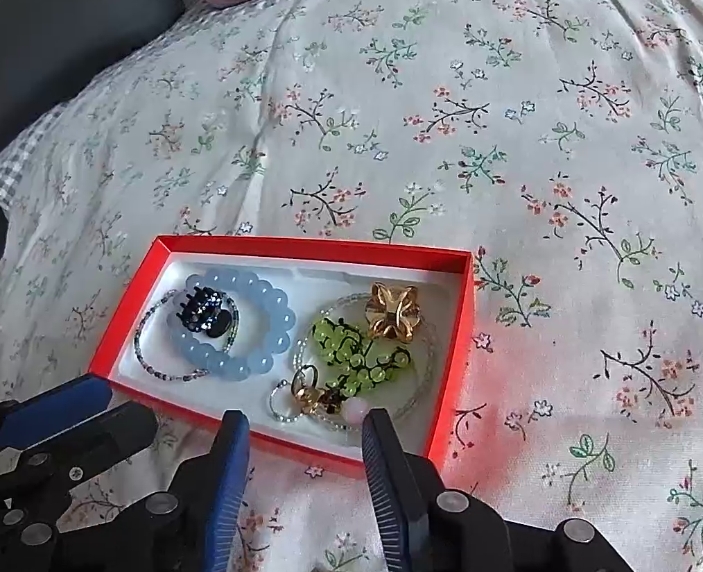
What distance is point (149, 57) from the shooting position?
19.92 inches

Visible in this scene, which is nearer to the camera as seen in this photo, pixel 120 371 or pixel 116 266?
pixel 120 371

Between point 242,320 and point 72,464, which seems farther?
point 242,320

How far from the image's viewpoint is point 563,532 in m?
0.07

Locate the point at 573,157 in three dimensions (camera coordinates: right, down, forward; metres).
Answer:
(0.137, -0.079, 0.230)

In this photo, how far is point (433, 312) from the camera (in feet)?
0.58

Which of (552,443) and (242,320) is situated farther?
(242,320)

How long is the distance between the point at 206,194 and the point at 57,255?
23.8 centimetres

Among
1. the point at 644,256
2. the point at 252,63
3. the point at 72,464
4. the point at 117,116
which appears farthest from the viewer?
the point at 117,116

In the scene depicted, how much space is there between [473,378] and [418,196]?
11.4 cm

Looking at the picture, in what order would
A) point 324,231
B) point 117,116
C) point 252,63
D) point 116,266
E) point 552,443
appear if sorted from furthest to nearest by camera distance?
point 117,116
point 252,63
point 116,266
point 324,231
point 552,443

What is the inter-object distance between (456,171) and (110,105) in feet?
1.50

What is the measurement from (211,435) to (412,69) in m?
0.29

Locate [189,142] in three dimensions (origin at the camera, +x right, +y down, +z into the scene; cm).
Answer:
(-14.7, -13.6, 36.3)

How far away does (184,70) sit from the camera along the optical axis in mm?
398

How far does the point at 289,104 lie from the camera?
12.53 inches

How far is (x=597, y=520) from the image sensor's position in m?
0.14

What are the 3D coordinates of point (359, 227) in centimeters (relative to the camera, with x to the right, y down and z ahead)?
(0.5, -3.5, 25.6)

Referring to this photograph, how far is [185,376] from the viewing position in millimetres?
192

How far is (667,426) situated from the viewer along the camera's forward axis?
5.71 inches

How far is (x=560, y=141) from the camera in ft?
0.78

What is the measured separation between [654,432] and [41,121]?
3.265 feet

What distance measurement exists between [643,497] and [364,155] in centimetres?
25.7
